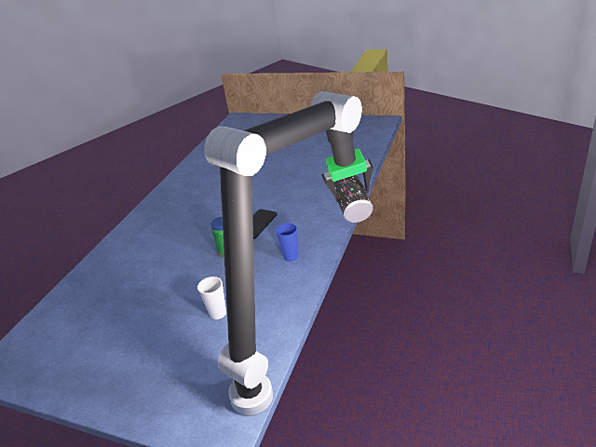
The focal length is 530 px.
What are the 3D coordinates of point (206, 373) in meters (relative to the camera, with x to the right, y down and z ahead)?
(-0.229, 0.374, 1.311)

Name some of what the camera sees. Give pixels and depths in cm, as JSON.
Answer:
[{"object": "cup", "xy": [288, 241], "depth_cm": 158.1}, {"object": "can", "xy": [353, 199], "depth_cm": 128.2}]

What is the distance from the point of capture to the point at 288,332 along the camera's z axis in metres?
1.392

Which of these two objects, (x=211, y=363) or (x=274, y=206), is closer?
(x=211, y=363)

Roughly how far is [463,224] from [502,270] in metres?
0.388

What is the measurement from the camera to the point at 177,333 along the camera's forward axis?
1436 millimetres

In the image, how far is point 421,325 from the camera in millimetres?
2280

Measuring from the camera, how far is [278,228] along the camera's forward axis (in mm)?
1611

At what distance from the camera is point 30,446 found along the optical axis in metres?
1.999

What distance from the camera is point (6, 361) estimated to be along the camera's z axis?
1.424 meters

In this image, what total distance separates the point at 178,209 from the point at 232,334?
0.955 meters

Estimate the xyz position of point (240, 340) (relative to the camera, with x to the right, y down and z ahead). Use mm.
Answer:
(-120, 245, 1107)

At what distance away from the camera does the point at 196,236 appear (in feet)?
5.940

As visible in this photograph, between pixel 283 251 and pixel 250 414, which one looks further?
pixel 283 251

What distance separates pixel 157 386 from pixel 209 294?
0.263m

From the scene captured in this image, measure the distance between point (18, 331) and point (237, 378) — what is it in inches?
31.28

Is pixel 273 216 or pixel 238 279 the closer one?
pixel 238 279

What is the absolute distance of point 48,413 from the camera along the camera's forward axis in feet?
4.145
